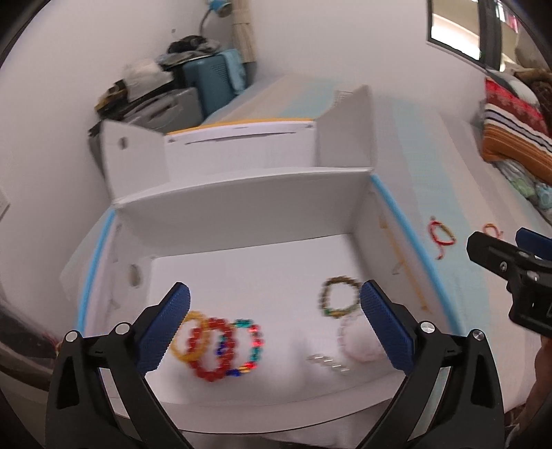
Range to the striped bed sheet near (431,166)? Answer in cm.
The depth is 48.5 cm.
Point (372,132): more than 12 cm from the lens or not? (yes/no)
yes
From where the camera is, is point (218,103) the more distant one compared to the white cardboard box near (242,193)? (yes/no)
yes
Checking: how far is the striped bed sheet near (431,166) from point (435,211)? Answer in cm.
Somewhere around 23.1 cm.
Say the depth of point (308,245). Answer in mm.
The camera is 315 mm from point (308,245).
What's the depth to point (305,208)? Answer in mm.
Roughly 275 mm.
